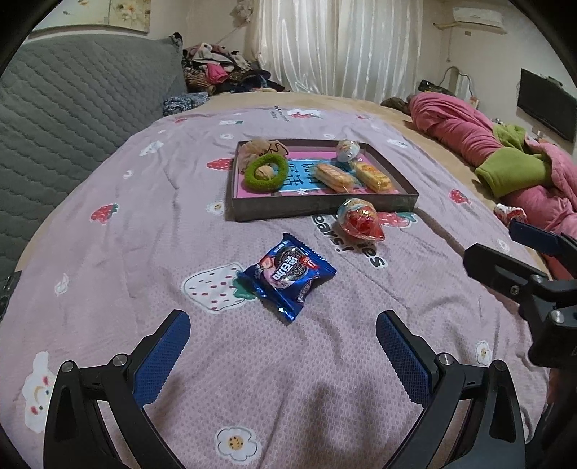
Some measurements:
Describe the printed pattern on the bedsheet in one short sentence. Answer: The pale pinkish sheet is printed with strawberries, white flowers and small dots.
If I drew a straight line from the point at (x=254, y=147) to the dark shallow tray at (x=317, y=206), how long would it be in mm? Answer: The vector from the point at (x=254, y=147) to the dark shallow tray at (x=317, y=206) has a length of 195 mm.
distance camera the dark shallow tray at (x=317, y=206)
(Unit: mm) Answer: Relative to the camera, the dark shallow tray at (x=317, y=206) sits at a depth of 314 mm.
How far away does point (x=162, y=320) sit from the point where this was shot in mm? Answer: The depth at point (x=162, y=320) is 180 mm.
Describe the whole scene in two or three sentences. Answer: A bed in a bedroom holds a dark tray with several small items in it, including a green ring and wrapped packets, with a blue packet and a red packet lying on the sheet nearby. Black gripper parts reach in from the bottom and right edges. In the background are a pile of clothes, pale curtains, a wall-mounted air conditioner and a dark screen.
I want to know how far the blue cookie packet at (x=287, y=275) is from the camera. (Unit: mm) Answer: The depth at the blue cookie packet at (x=287, y=275) is 209 mm.
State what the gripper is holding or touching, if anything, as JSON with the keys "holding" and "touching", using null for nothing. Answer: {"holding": null, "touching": null}
